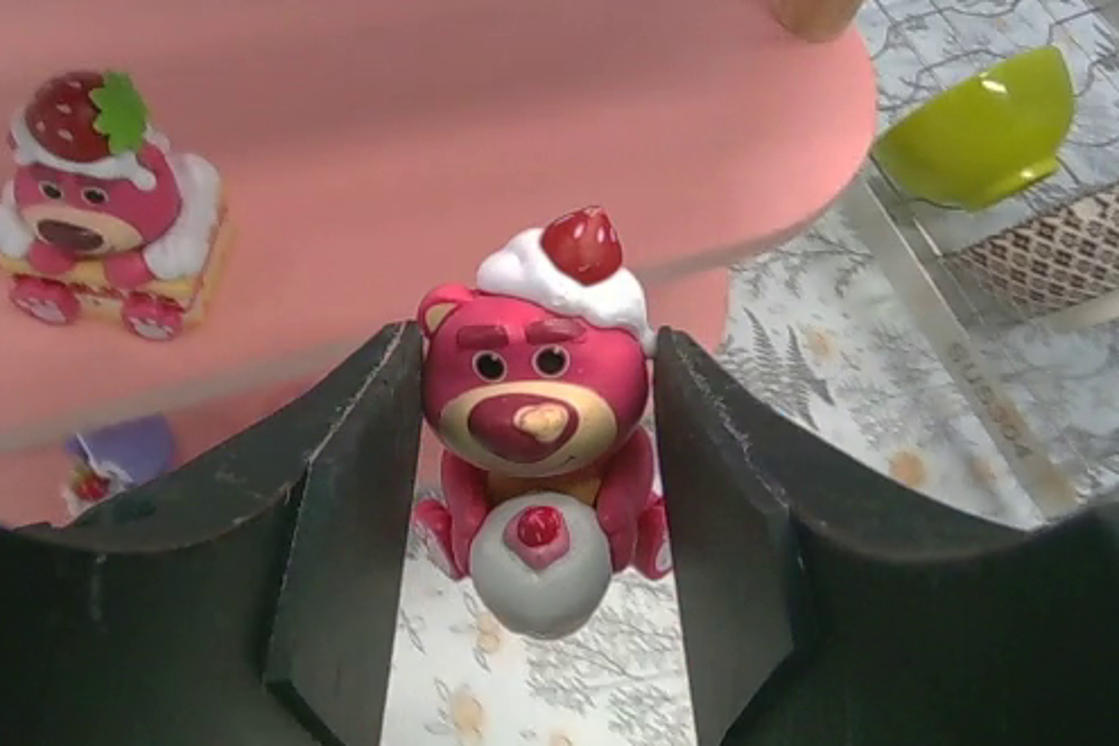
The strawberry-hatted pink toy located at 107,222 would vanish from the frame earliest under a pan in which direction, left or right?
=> right
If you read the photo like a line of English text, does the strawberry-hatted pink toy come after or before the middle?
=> before
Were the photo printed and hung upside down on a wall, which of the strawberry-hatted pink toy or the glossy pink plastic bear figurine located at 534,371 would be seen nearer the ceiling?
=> the glossy pink plastic bear figurine
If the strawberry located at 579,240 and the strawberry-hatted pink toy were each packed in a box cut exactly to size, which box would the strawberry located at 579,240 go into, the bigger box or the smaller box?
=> the smaller box
